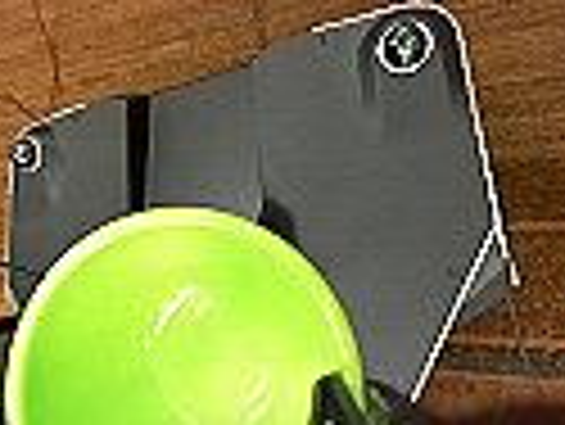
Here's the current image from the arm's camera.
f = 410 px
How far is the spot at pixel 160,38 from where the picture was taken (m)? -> 0.790 m.
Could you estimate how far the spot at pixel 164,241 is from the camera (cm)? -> 14.1 cm.
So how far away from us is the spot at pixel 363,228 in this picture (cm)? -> 40.7 cm.
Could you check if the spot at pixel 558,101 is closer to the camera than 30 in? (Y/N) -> Y.
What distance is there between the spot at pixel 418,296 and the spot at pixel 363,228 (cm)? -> 8.2 cm.
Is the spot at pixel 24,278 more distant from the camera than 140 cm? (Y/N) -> N.
